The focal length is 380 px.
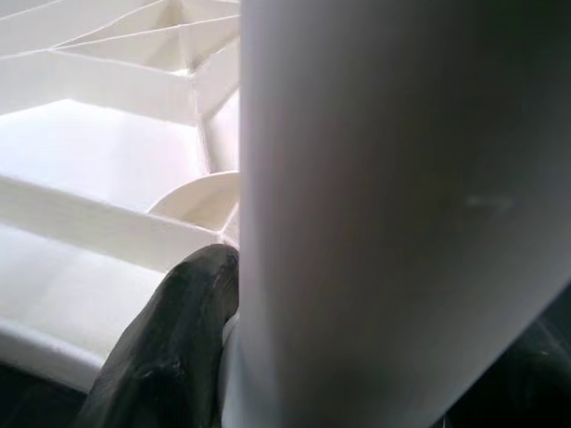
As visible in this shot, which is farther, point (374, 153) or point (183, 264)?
point (183, 264)

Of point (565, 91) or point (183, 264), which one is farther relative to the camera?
point (183, 264)

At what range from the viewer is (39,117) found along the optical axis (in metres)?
0.207

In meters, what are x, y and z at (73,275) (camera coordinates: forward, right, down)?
(0.132, -0.076, 0.022)

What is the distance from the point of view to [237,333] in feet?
0.224

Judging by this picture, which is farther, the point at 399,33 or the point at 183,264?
the point at 183,264

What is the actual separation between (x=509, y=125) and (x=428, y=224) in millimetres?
16

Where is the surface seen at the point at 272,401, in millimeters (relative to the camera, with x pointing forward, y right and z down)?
(61, -2, 31)

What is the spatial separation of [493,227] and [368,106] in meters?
0.025

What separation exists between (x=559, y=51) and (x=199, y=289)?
63 millimetres

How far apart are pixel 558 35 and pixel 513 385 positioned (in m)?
0.050

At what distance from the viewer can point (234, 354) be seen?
66 millimetres

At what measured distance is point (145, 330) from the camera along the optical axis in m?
0.060

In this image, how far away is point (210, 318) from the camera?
2.59 inches

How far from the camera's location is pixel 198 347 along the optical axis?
0.199ft

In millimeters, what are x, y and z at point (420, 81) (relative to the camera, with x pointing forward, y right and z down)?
(44, 16, -16)

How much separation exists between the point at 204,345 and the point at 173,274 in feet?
0.051

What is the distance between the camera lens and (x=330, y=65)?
4.7 centimetres

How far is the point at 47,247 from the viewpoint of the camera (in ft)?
0.463

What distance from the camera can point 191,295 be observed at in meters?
0.066
